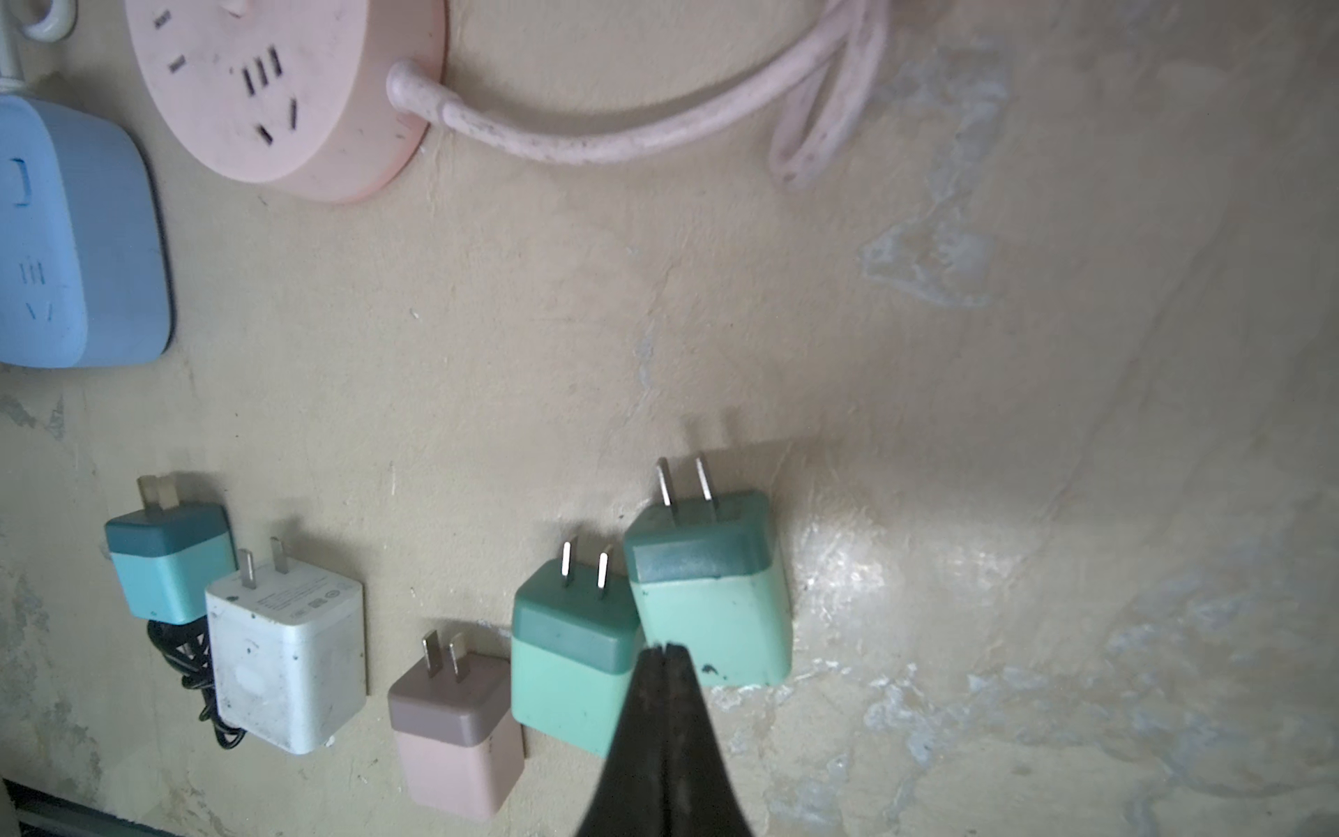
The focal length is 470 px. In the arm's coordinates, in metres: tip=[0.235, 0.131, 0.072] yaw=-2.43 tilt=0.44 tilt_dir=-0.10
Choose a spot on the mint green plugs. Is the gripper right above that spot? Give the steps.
Mint green plugs: pixel (713, 608)
Where the gripper would land: (701, 604)
Gap right in the picture: about 0.004 m
Gap up in the picture: about 0.000 m
Picture right, in the arm's axes = (cos(yaw), sin(yaw)) = (cos(-2.43), sin(-2.43)) = (-0.757, -0.653)
Picture up, in the arm's axes = (-sin(yaw), cos(yaw)) = (0.653, -0.757)
Move = gap right * picture right + gap up * picture up = 0.004 * (-0.757, -0.653) + 0.000 * (0.653, -0.757) = (-0.003, -0.003) m
New position = tip + move = (0.235, 0.131) + (-0.003, -0.003) = (0.232, 0.128) m
Length of the move = sqrt((-0.003)^2 + (-0.003)^2) = 0.004 m
Lined up (within 0.02 m)? 0.004 < 0.02, so yes
